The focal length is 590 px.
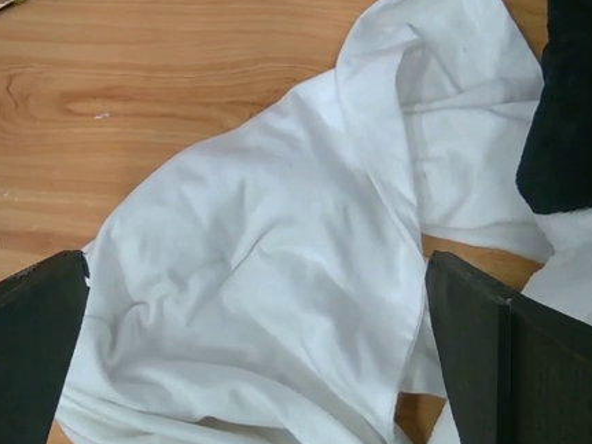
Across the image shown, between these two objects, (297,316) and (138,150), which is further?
(138,150)

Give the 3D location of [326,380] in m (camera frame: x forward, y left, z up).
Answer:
(0.322, -0.016, -0.084)

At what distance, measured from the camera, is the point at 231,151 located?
13.02 inches

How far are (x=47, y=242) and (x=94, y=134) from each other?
76mm

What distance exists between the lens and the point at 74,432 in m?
0.317

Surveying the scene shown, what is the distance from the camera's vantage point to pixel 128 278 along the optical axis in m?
0.322

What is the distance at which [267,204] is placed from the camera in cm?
32.1

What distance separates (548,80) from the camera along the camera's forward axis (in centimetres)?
28.8

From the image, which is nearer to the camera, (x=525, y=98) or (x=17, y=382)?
(x=17, y=382)

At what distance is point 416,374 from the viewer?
0.323m

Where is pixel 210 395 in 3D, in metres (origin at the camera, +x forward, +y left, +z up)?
(0.315, 0.045, -0.091)

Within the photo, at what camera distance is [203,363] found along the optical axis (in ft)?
1.102

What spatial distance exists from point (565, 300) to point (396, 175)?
0.111 meters

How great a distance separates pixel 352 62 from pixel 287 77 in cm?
5.3

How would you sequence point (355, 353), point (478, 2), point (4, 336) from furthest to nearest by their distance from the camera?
point (478, 2)
point (355, 353)
point (4, 336)

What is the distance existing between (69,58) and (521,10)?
29.5cm

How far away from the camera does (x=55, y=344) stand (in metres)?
0.130

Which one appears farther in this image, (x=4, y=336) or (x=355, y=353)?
(x=355, y=353)

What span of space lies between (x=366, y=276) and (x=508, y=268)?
8.7 cm

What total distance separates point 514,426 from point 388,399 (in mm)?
202

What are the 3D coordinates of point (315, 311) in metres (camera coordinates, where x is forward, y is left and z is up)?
(0.319, -0.010, -0.047)

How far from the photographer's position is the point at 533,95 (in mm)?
343

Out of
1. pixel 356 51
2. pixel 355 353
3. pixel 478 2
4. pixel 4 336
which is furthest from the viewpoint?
pixel 478 2
